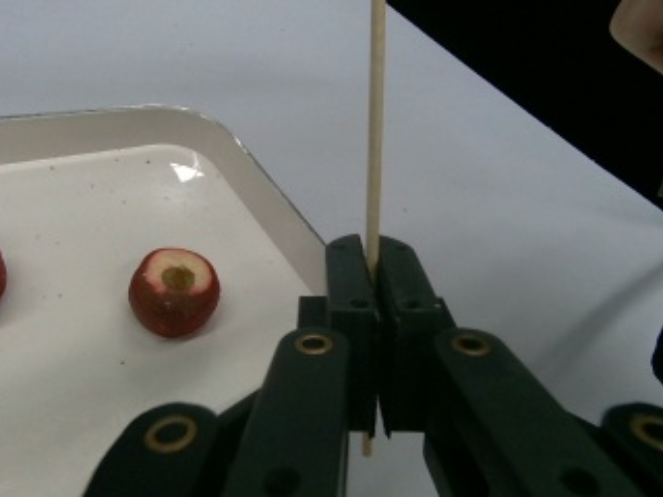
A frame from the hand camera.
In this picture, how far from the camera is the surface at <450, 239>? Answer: Maybe 25.2 centimeters.
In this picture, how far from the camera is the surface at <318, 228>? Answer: Maybe 22.0 centimeters.
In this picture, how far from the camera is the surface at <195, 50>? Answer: Maybe 29.8 centimeters.
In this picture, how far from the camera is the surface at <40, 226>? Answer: Maybe 16.4 centimeters.
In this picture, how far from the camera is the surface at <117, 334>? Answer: Maybe 14.7 centimeters.
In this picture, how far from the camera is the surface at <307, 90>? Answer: Maybe 31.3 centimeters.
